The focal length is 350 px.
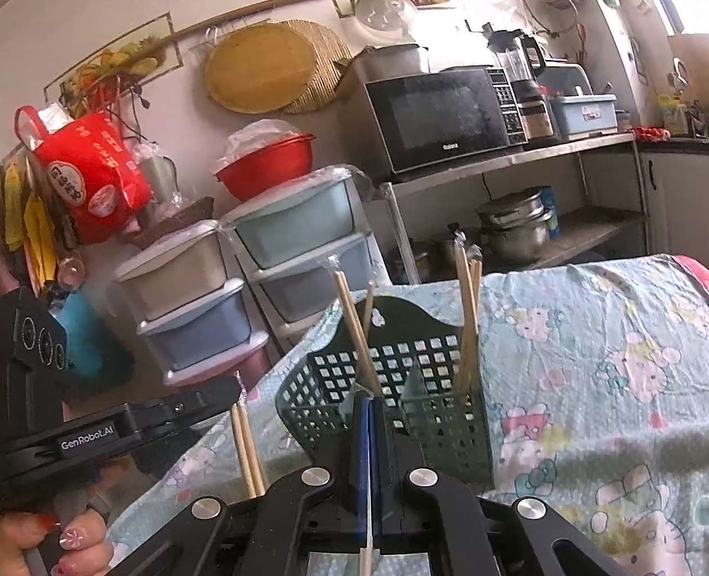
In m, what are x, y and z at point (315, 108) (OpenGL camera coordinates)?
(-0.134, 0.612, -1.068)

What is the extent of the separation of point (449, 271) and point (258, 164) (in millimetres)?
693

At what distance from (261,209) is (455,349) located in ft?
2.055

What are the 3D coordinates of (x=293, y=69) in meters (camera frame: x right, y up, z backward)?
(-0.210, 0.740, -0.996)

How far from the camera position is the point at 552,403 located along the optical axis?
0.981 feet

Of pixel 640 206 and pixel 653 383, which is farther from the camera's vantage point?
pixel 640 206

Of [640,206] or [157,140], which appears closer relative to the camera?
[157,140]

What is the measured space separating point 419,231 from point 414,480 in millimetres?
1217

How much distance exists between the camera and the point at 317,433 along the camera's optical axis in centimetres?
28.3

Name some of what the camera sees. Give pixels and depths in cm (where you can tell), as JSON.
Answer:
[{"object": "dark green mesh utensil caddy", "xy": [428, 396]}, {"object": "microwave", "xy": [443, 113], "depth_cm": 83.3}]

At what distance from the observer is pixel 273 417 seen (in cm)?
46.0

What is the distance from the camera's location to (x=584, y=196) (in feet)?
4.590

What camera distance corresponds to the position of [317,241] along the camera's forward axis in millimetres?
867

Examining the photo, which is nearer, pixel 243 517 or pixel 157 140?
pixel 243 517

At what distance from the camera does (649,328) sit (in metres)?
0.324

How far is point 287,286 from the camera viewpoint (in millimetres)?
867

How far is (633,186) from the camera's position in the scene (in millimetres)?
1092

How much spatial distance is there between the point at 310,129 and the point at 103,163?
677mm
